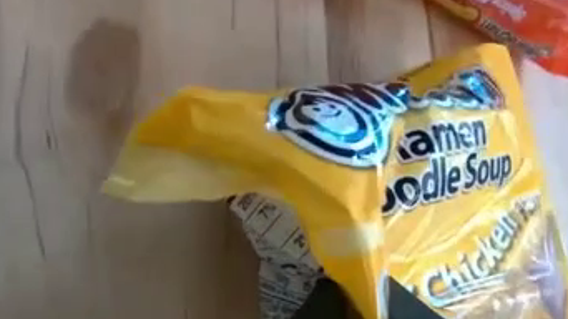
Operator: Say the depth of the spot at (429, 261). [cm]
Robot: 11.7
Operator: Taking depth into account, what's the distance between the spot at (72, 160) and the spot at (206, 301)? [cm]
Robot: 4.6
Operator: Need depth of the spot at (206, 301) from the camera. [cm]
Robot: 13.2
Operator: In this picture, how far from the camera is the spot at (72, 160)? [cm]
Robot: 12.8
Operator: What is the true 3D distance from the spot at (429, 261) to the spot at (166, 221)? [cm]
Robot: 6.4
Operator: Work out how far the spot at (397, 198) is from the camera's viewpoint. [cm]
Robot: 11.1
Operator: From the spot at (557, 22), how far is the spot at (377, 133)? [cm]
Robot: 14.0
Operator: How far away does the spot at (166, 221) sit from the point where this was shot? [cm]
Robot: 13.4
